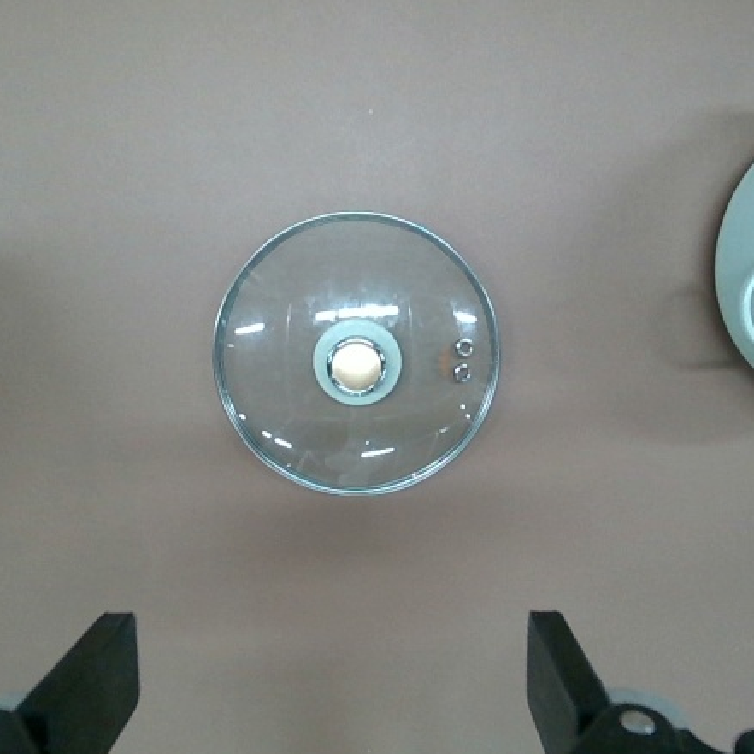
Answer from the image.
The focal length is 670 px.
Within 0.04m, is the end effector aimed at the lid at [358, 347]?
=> nope
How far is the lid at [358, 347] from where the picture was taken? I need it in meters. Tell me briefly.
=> That's 0.520m.
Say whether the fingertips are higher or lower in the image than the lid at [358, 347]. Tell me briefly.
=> In the image, the fingertips appear lower than the lid at [358, 347].
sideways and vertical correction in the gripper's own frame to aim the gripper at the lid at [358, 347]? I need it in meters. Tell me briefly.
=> Shift 0.005m to the left and 0.053m up.
